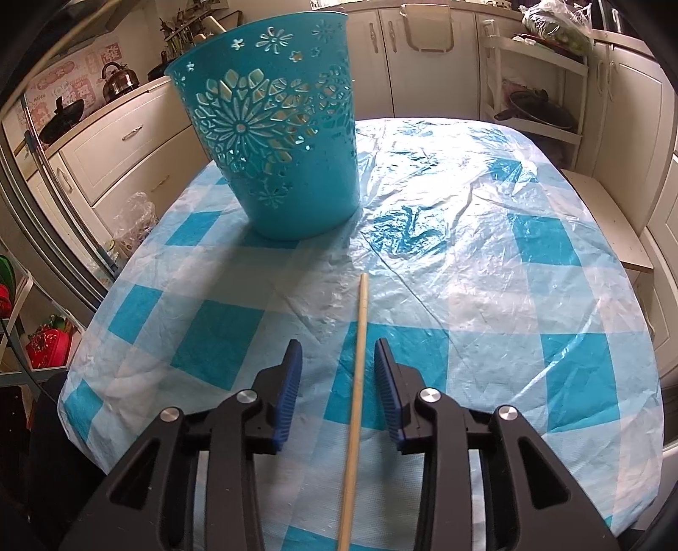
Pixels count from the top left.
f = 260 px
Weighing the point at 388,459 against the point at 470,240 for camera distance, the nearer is the point at 388,459.
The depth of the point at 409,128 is 0.317 meters.
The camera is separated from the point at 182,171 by 1.177 meters.
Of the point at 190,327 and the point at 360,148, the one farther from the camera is the point at 360,148.
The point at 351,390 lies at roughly 0.118 meters from the camera.
